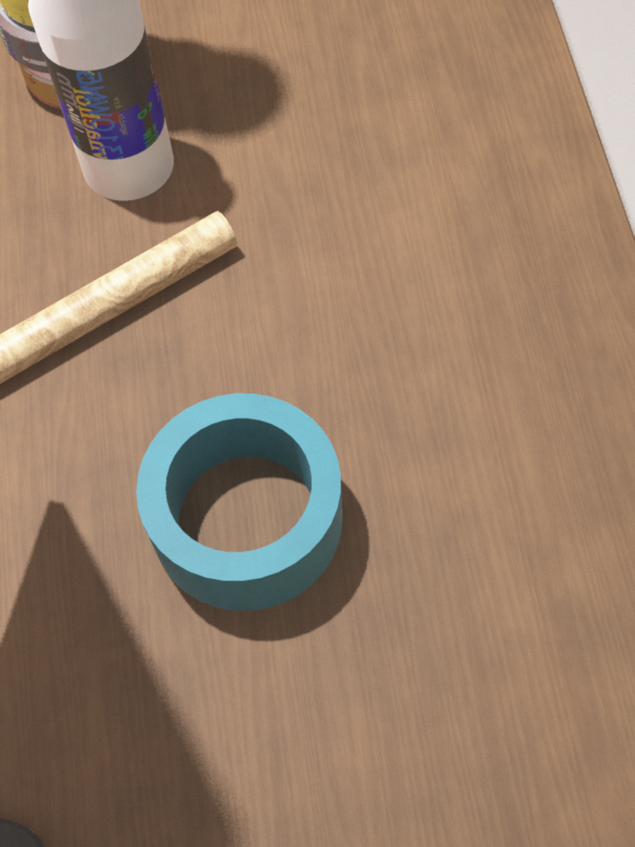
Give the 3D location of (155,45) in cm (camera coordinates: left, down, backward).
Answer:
(11.3, -26.5, -79.9)

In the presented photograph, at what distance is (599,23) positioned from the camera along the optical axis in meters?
1.68

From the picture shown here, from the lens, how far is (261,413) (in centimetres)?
60.9

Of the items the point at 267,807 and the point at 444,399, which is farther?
the point at 444,399

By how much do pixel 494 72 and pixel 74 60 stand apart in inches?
11.69

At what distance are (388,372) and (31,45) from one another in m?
0.31

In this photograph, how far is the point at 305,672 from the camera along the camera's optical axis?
593 millimetres

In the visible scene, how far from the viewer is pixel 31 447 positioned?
0.66m

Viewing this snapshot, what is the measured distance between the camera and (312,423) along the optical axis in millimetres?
605

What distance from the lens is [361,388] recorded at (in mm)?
669

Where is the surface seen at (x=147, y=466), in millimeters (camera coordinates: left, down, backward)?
(89, 22, -597)

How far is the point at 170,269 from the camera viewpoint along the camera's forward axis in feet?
2.25

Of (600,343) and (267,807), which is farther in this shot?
(600,343)

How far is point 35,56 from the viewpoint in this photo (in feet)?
2.38

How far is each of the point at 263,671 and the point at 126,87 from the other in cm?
33.7

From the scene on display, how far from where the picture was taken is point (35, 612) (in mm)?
613

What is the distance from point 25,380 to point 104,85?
17.7 centimetres

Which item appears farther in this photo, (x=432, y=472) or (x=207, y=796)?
(x=432, y=472)

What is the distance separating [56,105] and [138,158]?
0.334 ft

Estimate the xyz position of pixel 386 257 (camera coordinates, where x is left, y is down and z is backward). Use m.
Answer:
(-0.043, -0.103, -0.710)

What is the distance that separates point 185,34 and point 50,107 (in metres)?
0.11
